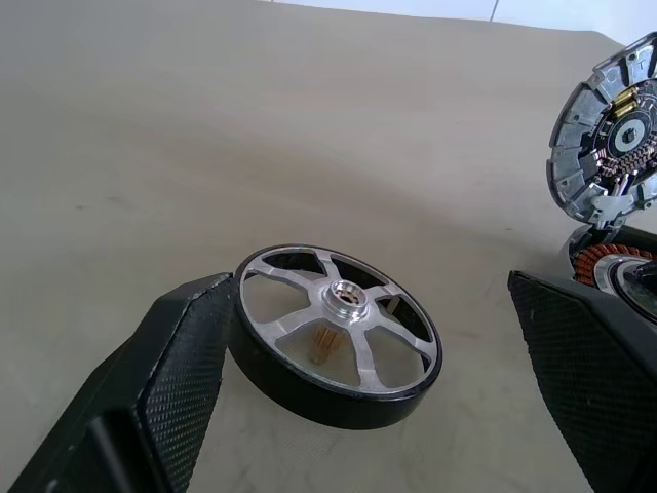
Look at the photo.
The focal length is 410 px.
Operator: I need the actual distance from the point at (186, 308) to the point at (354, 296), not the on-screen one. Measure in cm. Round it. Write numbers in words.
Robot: Nine centimetres
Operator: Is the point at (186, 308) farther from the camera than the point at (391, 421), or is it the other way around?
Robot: The point at (391, 421)
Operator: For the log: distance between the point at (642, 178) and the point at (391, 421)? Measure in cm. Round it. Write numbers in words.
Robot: Eighteen centimetres
